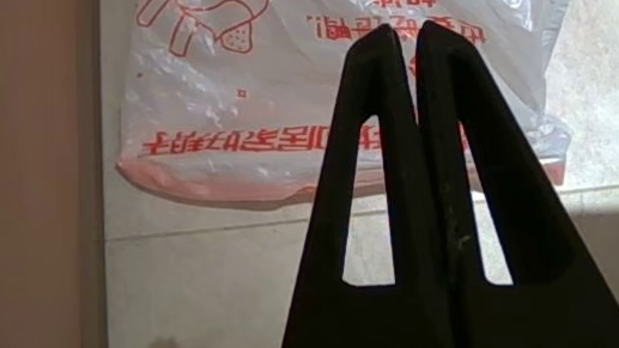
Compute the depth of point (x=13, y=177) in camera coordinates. 54.1 centimeters or so.
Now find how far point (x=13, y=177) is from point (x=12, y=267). ~5.9 centimeters
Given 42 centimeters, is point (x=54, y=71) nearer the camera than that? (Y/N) N
